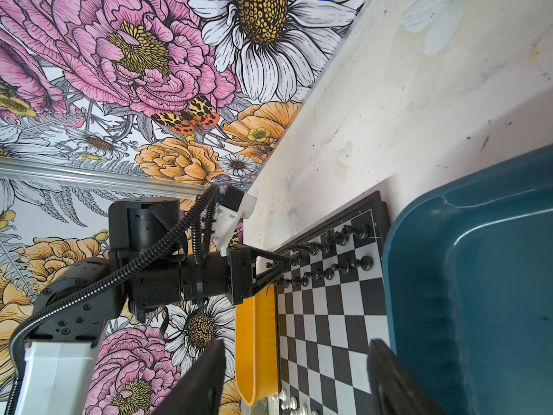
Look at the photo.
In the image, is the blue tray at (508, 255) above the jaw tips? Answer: Yes.
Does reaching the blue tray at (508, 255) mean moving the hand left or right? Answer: Right.
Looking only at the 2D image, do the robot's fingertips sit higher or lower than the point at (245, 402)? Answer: Higher.
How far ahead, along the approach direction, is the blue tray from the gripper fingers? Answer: 7.3 centimeters.
